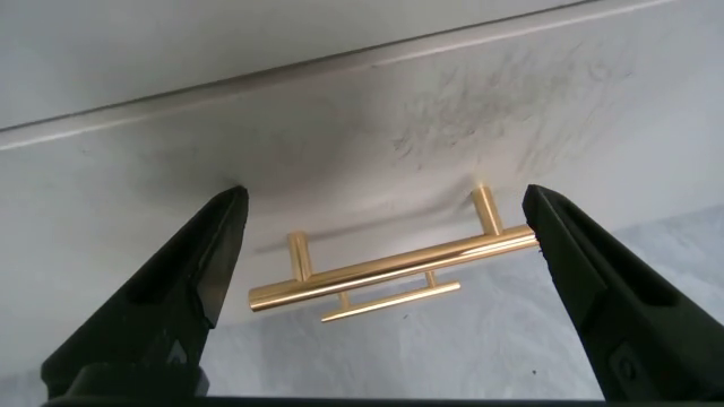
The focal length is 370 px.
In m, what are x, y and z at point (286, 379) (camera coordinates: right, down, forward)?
(-0.124, 0.296, 0.614)

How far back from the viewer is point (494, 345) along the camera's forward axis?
599 millimetres

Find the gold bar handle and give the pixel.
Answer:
(389, 269)

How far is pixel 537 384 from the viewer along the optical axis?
1.878 feet

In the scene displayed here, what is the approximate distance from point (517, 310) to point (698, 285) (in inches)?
11.65

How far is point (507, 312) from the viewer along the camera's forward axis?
24.13 inches

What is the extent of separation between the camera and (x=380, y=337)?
62.0 centimetres

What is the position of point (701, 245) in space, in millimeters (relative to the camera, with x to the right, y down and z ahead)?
(584, 74, 624)

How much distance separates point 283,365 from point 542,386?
419 mm

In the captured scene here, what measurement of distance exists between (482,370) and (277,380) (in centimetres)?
33.7

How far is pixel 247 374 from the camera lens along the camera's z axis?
2.019 feet

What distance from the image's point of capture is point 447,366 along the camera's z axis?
59.4cm

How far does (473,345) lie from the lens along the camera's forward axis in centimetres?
60.2

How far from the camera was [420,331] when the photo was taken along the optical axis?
618 millimetres
